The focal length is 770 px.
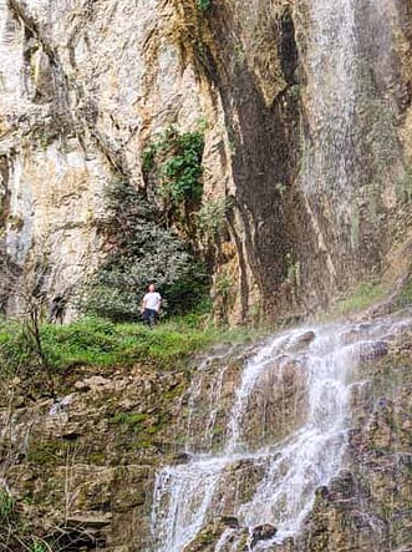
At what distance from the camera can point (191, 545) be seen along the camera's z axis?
1032 centimetres

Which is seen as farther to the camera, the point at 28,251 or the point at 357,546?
the point at 28,251

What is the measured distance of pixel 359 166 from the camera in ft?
56.3

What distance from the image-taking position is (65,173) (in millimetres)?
21601

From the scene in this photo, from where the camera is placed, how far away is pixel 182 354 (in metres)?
15.1

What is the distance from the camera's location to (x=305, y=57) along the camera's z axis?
60.9 ft

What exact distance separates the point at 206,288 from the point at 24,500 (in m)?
8.91

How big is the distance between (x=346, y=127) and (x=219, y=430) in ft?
26.9

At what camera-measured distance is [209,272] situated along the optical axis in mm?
19370

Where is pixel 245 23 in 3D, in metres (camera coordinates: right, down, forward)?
(1.03, -6.06, 19.49)

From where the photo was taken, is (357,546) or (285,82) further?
(285,82)

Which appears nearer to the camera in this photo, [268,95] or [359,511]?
[359,511]

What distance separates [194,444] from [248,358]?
2.24 metres

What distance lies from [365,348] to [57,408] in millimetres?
5252

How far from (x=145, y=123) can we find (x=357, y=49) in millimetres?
5986

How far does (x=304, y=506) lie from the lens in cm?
1013

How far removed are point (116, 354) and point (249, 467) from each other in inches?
177

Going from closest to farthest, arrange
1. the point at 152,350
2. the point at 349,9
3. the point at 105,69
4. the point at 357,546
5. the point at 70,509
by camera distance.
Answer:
the point at 357,546 → the point at 70,509 → the point at 152,350 → the point at 349,9 → the point at 105,69

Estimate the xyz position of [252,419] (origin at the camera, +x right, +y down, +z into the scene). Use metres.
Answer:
(0.76, 2.35, 12.50)

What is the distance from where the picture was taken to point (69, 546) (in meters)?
10.6

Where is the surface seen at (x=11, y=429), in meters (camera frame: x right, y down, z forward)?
(-3.05, 2.46, 12.50)

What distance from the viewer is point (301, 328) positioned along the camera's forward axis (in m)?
15.9

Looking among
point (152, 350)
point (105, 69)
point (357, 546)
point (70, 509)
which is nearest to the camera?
point (357, 546)
